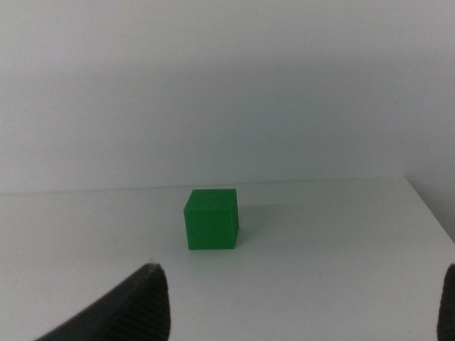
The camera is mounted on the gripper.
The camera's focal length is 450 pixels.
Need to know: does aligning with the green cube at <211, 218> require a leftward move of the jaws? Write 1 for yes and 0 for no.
1
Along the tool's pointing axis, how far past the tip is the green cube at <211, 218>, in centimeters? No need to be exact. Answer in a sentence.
The gripper's remaining advance to be level with the green cube at <211, 218> is 33 cm.
